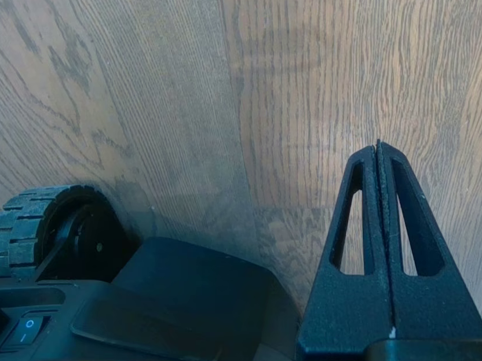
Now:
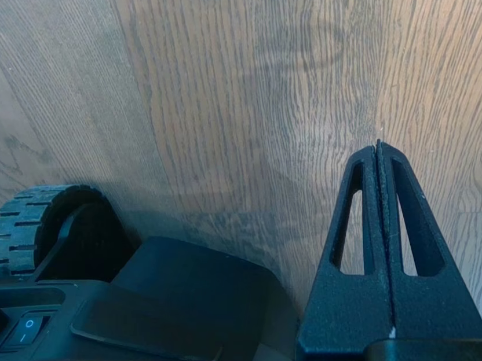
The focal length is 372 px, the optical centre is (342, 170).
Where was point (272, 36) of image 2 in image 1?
[372, 29]
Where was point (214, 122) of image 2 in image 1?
[301, 116]
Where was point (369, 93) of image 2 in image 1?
[460, 86]
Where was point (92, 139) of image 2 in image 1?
[178, 133]
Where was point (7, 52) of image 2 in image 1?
[108, 46]
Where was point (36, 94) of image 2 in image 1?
[130, 87]
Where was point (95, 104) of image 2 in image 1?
[186, 98]
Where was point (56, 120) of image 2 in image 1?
[145, 114]
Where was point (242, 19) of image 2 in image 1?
[345, 11]
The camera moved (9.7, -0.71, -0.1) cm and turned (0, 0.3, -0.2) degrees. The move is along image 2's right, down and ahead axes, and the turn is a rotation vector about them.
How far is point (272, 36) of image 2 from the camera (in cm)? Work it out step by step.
Same point in image 1: (372, 29)
Lens distortion: small
Without the rotation = (372, 29) rotated by (0, -0.3, 0.2) degrees = (371, 29)
Parallax in x = 371 − 272 = 99 px
Pixels from centre = 371 − 342 = 29 px
Depth = (focal length × move right − pixels from centre × move ahead) ÷ parallax = (372 × 9.7 − 29 × (-0.1)) ÷ 99 = (3608.4 − (-2.9)) ÷ 99 = 3611.3 ÷ 99 = 36.5 cm
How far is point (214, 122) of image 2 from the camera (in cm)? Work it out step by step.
Same point in image 1: (301, 116)
Lens distortion: small
Without the rotation = (301, 116) rotated by (0, -0.3, 0.2) degrees = (299, 116)
Parallax in x = 299 − 214 = 85 px
Pixels from centre = 299 − 342 = -43 px
Depth = (focal length × move right − pixels from centre × move ahead) ÷ parallax = (372 × 9.7 − (-43) × (-0.1)) ÷ 85 = (3608.4 − 4.3) ÷ 85 = 3604.1 ÷ 85 = 42.4 cm
